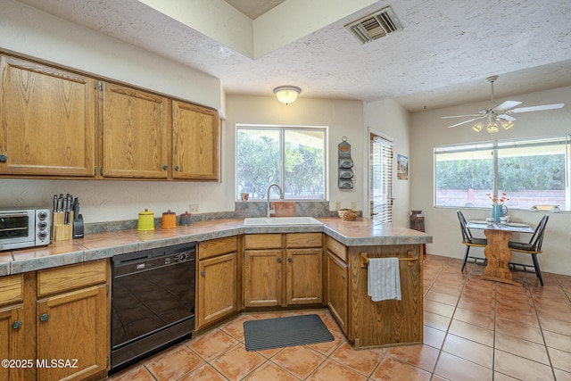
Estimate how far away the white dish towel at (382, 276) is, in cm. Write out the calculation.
Edge pixels: (384, 257), (384, 300)
True size across the line of sight ≈ 32.9 cm
Size in pixels = 300 - 257 = 43 px
Focal length ≈ 260 px
Depth = focal length × true size / size in pixels = 260 × 32.9 / 43 = 198.9 cm
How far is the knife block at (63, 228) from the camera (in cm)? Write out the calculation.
Edge pixels: (62, 211), (62, 241)
True size across the line of sight ≈ 20.8 cm
Size in pixels = 241 - 211 = 30 px
Depth = focal length × true size / size in pixels = 260 × 20.8 / 30 = 180.3 cm
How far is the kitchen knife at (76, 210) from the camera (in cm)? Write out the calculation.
Edge pixels: (75, 197), (75, 220)
True size across the line of sight ≈ 17.6 cm
Size in pixels = 220 - 197 = 23 px
Depth = focal length × true size / size in pixels = 260 × 17.6 / 23 = 199.0 cm
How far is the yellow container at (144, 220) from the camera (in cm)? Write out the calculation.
Edge pixels: (146, 208), (146, 231)
True size across the line of sight ≈ 19.8 cm
Size in pixels = 231 - 208 = 23 px
Depth = focal length × true size / size in pixels = 260 × 19.8 / 23 = 223.8 cm
